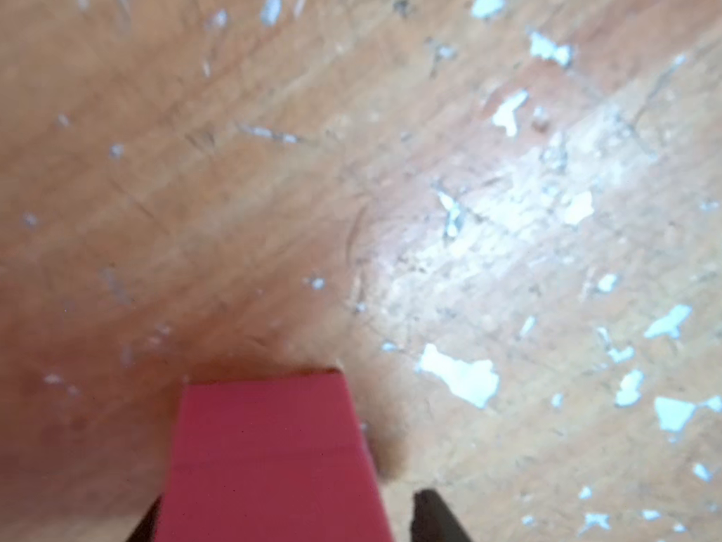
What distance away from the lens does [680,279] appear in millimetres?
104

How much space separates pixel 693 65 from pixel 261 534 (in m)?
0.098

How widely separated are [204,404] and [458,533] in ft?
0.159

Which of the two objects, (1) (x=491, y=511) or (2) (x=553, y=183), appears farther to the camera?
(1) (x=491, y=511)

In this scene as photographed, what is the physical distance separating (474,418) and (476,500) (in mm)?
22

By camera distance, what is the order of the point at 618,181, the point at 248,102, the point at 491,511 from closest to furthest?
the point at 248,102 → the point at 618,181 → the point at 491,511

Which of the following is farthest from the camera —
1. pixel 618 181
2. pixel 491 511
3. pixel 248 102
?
pixel 491 511

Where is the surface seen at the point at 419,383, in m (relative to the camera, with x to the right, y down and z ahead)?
(0.011, 0.021, 0.099)

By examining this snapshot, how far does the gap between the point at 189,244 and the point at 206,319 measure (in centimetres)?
1.4

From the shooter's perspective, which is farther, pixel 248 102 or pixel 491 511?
pixel 491 511

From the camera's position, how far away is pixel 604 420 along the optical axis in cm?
11.4

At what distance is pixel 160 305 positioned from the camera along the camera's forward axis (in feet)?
0.261

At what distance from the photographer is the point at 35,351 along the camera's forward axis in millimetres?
77

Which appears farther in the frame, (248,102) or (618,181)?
(618,181)

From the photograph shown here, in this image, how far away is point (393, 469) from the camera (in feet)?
0.348

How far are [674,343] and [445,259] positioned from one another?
5.6 cm

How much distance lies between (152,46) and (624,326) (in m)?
0.101

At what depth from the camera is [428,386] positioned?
0.100m

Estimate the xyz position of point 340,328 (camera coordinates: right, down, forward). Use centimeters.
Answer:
(-0.4, 1.0, 9.0)

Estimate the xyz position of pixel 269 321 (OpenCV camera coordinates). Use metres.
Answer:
(-0.017, 0.009, 0.086)

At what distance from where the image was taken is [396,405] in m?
0.100

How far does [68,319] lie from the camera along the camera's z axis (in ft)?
0.251

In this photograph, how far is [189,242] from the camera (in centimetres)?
7.7
